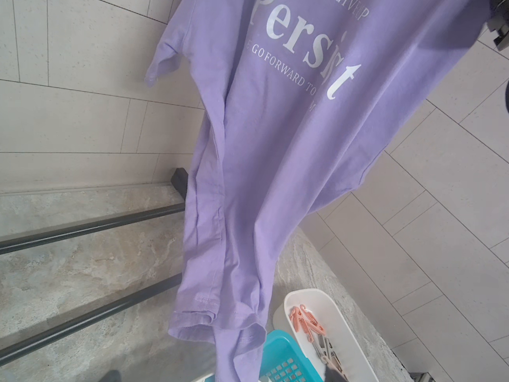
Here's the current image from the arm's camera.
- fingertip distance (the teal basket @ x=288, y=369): 404 millimetres
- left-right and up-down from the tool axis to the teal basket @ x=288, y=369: 109 millimetres to the right; 312 millimetres down
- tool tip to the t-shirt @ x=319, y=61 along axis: 275 millimetres
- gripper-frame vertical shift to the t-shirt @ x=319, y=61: 110 millimetres up
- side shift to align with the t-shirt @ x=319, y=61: 106 millimetres to the right
